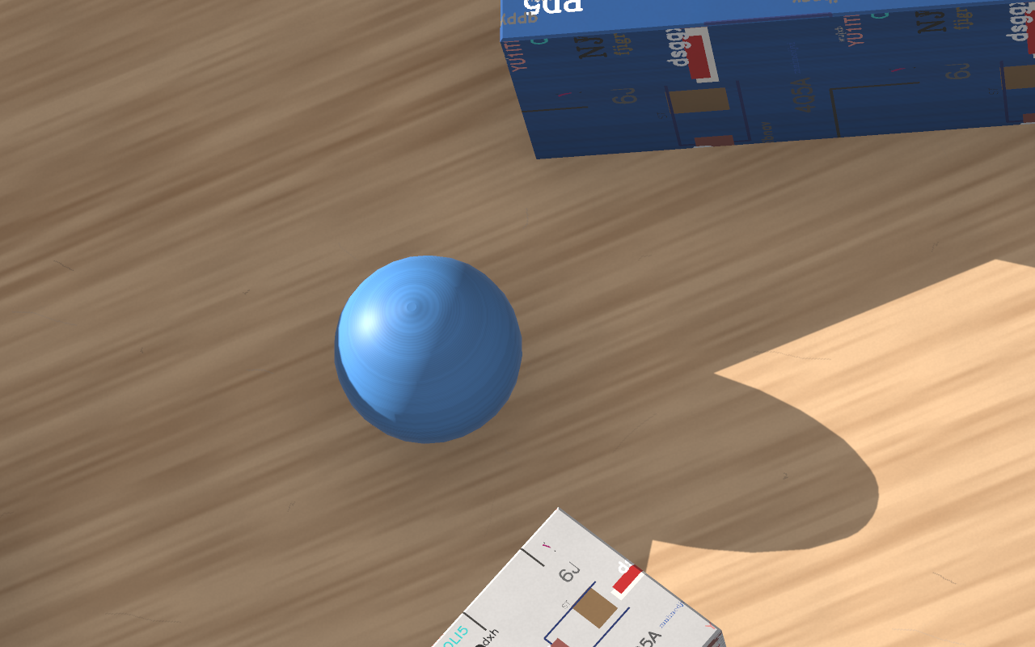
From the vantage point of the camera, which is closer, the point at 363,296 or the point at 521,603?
the point at 521,603

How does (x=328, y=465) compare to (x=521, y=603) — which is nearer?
(x=521, y=603)

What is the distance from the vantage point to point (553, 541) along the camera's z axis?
1.179 metres

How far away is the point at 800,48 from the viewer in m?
1.259

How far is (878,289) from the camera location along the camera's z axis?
128.3 cm

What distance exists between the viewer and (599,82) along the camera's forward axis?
127.7 cm

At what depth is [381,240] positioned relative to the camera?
1.317m

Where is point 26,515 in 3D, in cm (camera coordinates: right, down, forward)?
(-15.1, 5.9, 129.3)

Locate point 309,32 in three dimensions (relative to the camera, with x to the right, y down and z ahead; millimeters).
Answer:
(-67, -94, 1356)

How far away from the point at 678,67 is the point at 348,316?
0.411ft

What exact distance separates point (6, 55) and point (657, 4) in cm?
23.9

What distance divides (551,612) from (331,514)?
0.128 metres

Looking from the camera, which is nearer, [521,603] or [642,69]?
[521,603]

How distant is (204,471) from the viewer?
50.79 inches

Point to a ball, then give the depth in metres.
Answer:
(428, 349), 1.236 metres

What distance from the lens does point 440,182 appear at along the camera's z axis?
4.341ft

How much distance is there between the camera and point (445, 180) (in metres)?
1.323
